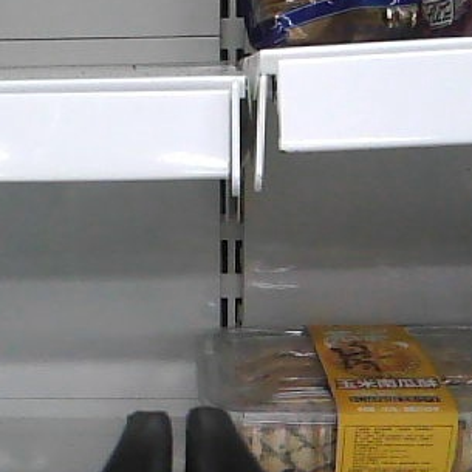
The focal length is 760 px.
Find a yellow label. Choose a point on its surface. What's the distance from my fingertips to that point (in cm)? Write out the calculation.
Where the fingertips would meet: pixel (170, 464), depth ≈ 12.0 cm
Yellow label: pixel (375, 417), depth ≈ 46.8 cm
Ahead = object depth - fingertip depth = 46.8 - 12.0 = 34.8 cm
Right of the fingertips ≈ 12.5 cm
Down from the fingertips ≈ 5.7 cm
Total distance = √(ahead² + right² + down²) = √(34.8² + 12.5² + 5.7²) = 37.4 cm
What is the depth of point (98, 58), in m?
0.579
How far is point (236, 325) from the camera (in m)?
0.632
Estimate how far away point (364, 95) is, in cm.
22.7
